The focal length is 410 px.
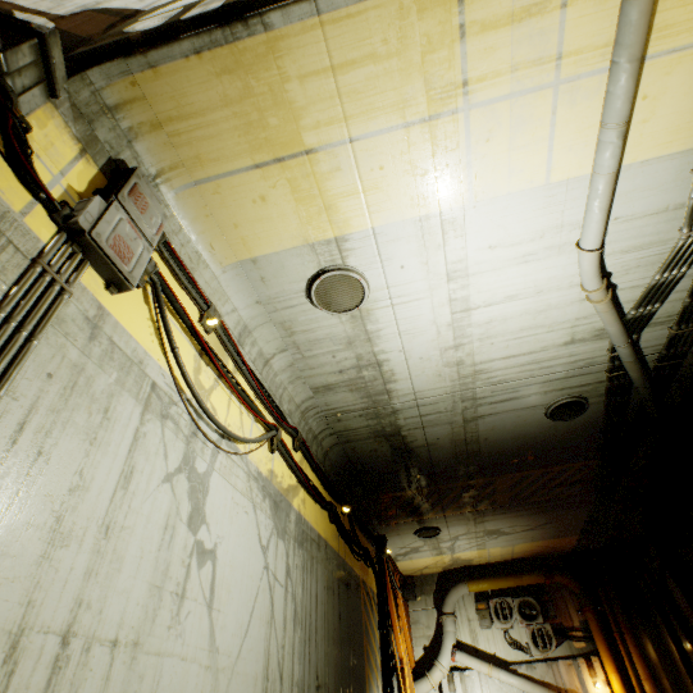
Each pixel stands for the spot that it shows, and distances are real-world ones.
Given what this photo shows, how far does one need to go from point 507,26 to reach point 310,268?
10.5ft

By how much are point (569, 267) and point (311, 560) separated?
594 centimetres

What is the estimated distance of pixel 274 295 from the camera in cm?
565

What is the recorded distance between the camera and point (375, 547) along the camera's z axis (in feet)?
41.5

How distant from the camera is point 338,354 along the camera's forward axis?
6.58 metres

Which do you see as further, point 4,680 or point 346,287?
point 346,287

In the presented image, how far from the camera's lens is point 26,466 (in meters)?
2.50

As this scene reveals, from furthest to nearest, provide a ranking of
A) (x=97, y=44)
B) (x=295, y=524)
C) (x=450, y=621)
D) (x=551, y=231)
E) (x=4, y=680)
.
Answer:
(x=450, y=621) → (x=295, y=524) → (x=551, y=231) → (x=97, y=44) → (x=4, y=680)

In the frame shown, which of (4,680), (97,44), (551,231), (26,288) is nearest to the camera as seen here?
(4,680)

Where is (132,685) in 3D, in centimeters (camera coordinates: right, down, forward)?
(-145, 231, 291)

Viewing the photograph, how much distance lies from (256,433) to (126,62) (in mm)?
4277

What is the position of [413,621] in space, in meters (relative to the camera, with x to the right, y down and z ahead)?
(2.54, 10.32, 15.49)

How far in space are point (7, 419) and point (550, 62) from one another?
16.7ft

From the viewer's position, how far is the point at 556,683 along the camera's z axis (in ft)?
42.9

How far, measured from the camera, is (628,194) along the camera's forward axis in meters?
4.70

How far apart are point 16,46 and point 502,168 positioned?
426cm

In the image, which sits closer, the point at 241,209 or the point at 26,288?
the point at 26,288

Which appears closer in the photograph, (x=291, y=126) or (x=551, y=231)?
(x=291, y=126)

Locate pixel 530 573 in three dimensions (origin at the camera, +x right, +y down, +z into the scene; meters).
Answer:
(6.78, 8.26, 14.85)

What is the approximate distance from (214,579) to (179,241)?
354 cm

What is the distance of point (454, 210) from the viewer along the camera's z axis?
479 centimetres

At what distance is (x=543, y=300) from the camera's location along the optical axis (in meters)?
5.89

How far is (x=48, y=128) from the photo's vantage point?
125 inches
